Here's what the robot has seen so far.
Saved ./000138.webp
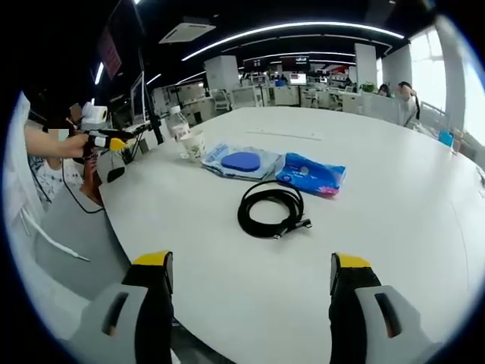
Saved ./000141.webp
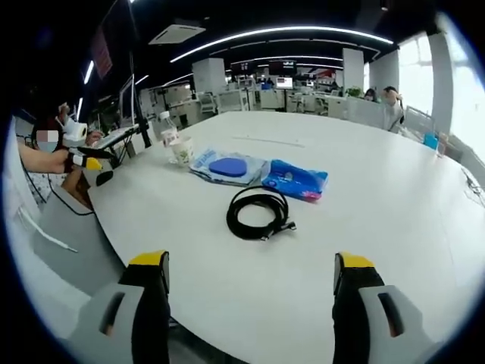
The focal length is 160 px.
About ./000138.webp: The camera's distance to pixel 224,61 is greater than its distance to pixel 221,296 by 393.0 cm.
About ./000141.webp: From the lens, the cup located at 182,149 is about 43.5 cm away.
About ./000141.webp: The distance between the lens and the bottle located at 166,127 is 43.2 cm.
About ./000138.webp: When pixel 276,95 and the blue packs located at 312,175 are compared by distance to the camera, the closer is the blue packs located at 312,175.
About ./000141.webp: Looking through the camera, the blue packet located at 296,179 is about 34.3 cm away.
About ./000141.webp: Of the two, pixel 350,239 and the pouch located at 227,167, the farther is the pouch located at 227,167.
